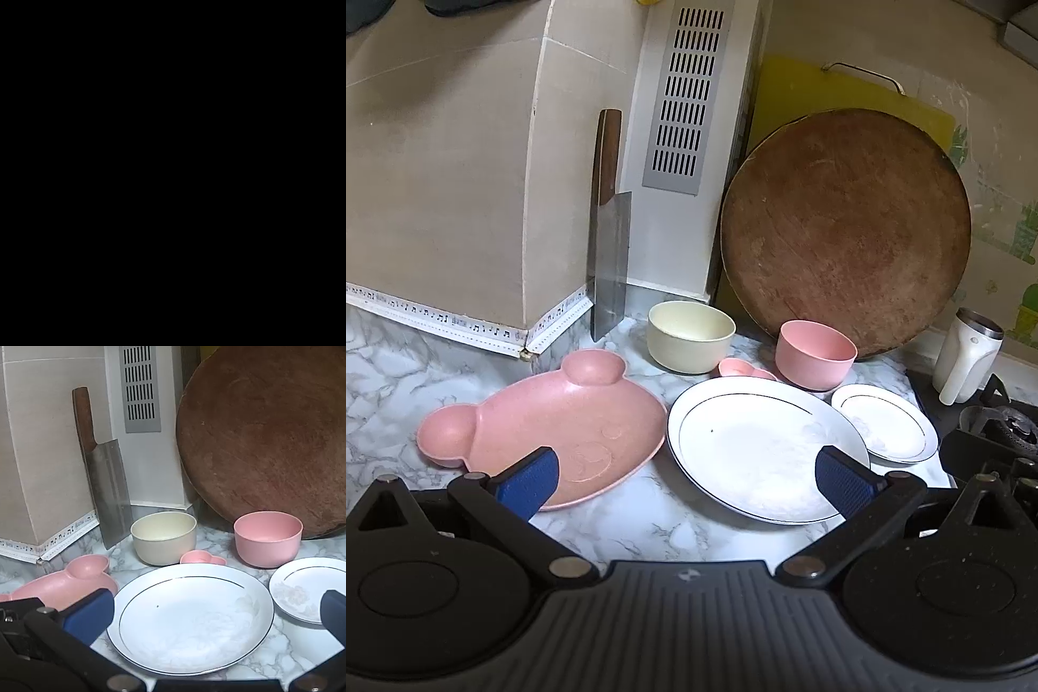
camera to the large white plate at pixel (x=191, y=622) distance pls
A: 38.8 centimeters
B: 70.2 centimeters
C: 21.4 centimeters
A
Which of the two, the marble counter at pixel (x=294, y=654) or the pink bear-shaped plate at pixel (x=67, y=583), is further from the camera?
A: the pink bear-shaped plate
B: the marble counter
A
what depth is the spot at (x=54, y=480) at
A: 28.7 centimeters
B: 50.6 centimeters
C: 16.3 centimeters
B
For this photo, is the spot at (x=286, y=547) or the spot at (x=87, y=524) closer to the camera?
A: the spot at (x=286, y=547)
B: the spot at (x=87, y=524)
A
